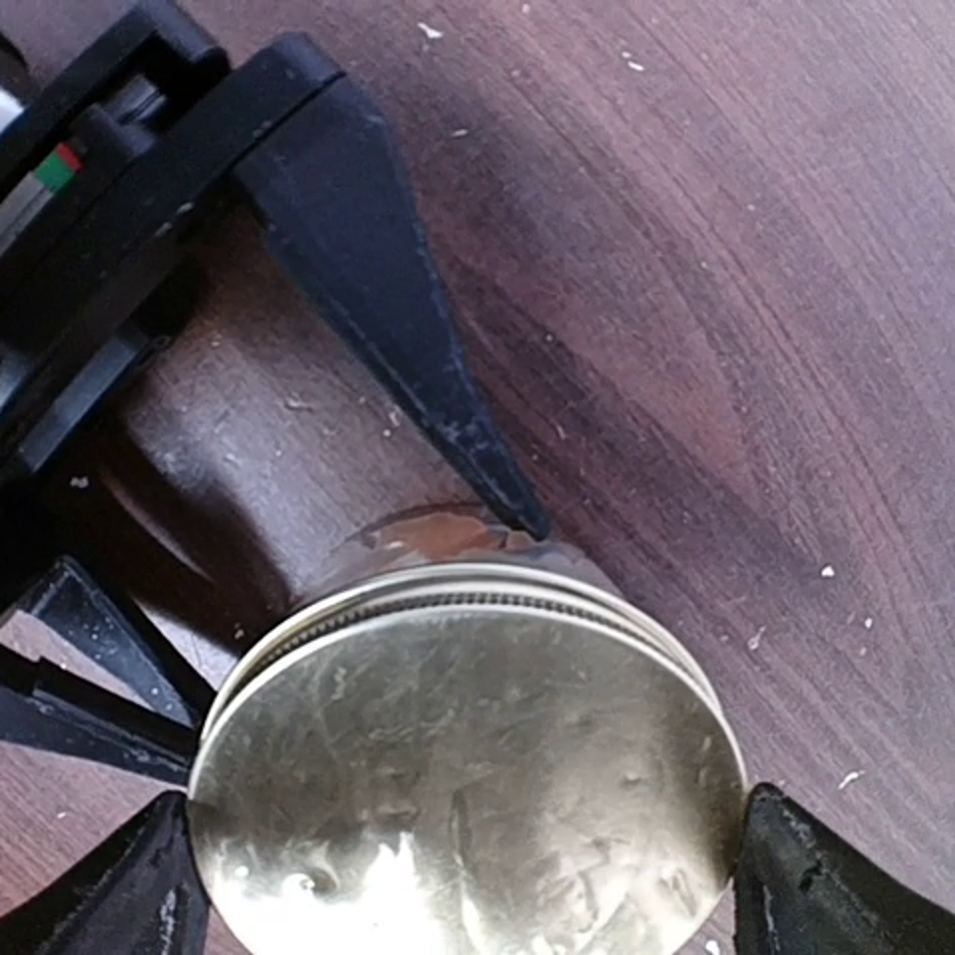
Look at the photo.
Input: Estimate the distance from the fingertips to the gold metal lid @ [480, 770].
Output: 2.0cm
